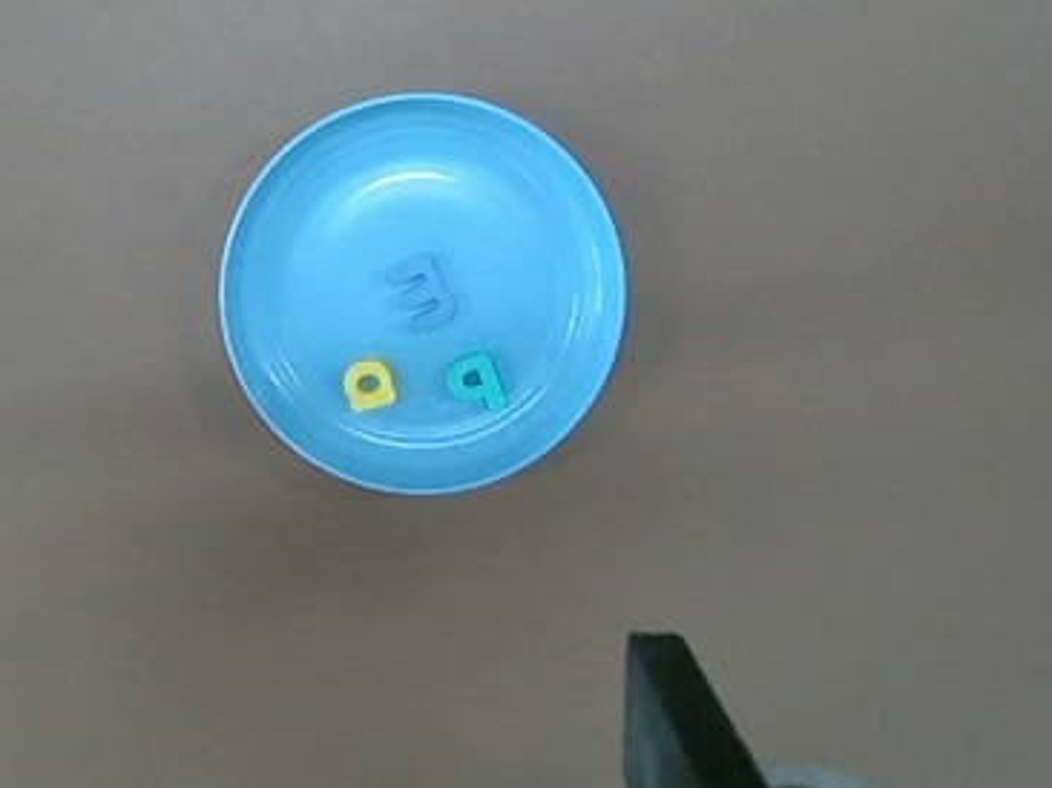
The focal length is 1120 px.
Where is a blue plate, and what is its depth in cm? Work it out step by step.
Pixel: (423, 266)
Edge pixels: (222, 294), (622, 294)
Size in the image = 622 - 222 = 400 px
Real size ≈ 19.5 cm
Depth = focal length × real size / size in the image = 1120 × 19.5 / 400 = 54.6 cm
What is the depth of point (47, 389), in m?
0.572
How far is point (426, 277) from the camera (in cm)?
56.1
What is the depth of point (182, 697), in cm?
58.9
